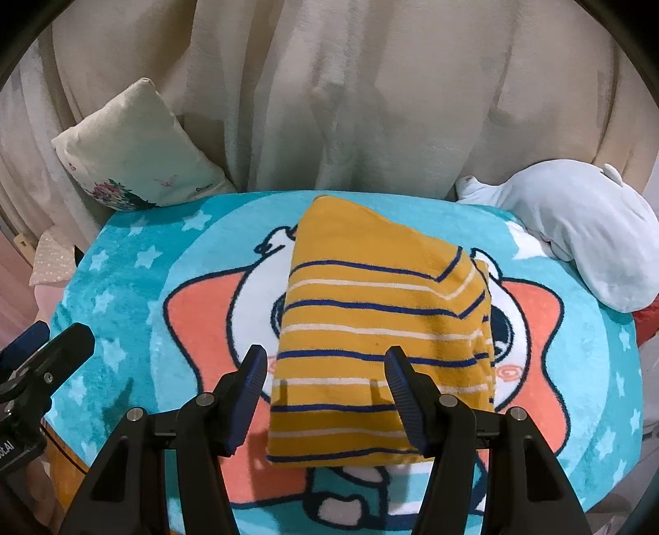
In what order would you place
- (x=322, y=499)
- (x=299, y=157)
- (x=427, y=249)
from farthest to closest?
(x=299, y=157) > (x=427, y=249) > (x=322, y=499)

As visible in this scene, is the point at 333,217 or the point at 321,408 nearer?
the point at 321,408

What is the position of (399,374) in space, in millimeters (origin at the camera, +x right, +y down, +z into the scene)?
(30, 37, 96)

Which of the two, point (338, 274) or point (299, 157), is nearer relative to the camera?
point (338, 274)

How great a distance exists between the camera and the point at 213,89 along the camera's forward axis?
262 millimetres

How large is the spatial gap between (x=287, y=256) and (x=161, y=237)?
0.24 meters

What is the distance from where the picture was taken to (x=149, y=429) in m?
0.06

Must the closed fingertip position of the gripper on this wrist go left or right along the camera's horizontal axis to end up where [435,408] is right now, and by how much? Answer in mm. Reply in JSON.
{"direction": "right", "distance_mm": 36}

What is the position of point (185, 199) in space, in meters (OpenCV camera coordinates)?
(-0.254, -0.154, 0.394)

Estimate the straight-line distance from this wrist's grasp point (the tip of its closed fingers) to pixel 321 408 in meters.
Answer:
0.07

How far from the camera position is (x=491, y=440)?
59 millimetres

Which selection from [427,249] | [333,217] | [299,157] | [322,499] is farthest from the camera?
[299,157]

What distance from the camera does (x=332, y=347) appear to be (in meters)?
0.18

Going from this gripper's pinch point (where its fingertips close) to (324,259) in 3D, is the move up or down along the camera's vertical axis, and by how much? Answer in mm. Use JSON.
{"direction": "up", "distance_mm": 58}

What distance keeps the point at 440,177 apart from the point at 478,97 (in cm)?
16.2

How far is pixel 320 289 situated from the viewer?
211 millimetres

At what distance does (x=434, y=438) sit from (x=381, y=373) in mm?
116

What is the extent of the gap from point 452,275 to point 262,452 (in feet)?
0.78

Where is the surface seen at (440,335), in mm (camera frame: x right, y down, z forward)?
(88, 40, 178)

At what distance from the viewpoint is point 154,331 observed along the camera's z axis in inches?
10.46

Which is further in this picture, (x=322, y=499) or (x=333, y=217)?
(x=333, y=217)

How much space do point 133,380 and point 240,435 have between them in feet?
0.88

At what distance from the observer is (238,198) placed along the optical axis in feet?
1.29

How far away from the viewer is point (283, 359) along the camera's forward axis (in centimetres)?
18.9

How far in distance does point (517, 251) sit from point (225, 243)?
43.2 centimetres

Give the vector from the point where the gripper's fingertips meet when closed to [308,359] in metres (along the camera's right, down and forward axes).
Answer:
(-0.014, 0.020, 0.052)

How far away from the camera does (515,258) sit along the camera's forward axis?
0.962ft
